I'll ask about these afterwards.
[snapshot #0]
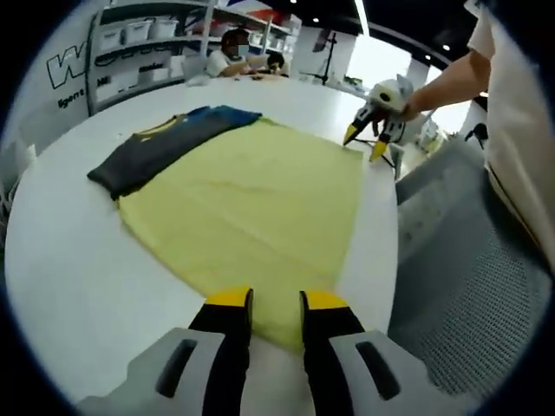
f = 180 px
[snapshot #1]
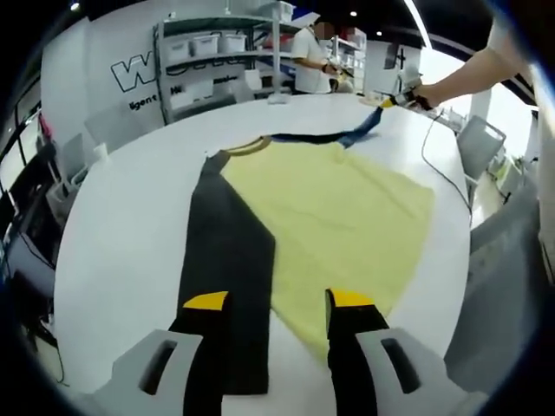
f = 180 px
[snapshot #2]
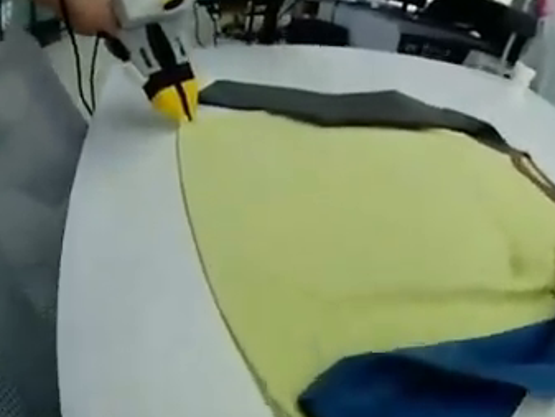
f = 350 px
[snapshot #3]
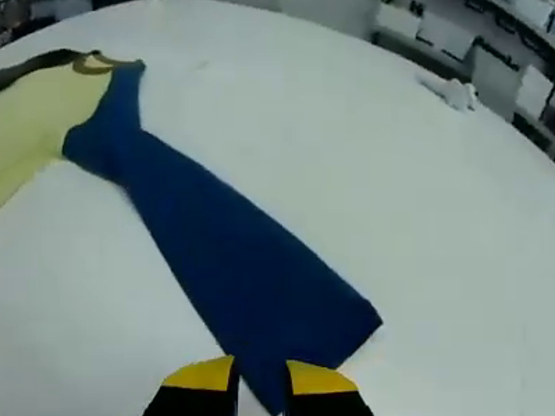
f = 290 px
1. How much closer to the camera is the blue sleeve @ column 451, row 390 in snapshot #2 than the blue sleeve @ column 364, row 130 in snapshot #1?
34.1 cm.
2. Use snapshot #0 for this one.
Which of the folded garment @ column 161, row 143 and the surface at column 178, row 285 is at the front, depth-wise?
The surface at column 178, row 285.
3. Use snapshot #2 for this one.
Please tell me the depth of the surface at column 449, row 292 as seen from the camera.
~20.4 cm.
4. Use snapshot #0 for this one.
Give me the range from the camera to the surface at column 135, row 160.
~22.1 cm.
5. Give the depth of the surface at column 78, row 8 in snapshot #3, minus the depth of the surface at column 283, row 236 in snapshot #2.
125.9 cm.
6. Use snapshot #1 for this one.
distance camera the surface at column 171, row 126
~71.0 cm.
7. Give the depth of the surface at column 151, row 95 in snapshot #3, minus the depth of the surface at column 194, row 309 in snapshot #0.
19.6 cm.
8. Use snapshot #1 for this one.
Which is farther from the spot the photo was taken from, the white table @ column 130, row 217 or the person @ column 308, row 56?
The person.
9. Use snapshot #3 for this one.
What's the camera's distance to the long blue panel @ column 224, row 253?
~18.4 cm.
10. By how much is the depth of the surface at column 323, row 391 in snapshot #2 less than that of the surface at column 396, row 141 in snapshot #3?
20.0 cm.
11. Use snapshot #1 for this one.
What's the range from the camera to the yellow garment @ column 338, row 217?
~25.0 cm.
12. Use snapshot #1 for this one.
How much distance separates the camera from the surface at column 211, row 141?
~48.9 cm.
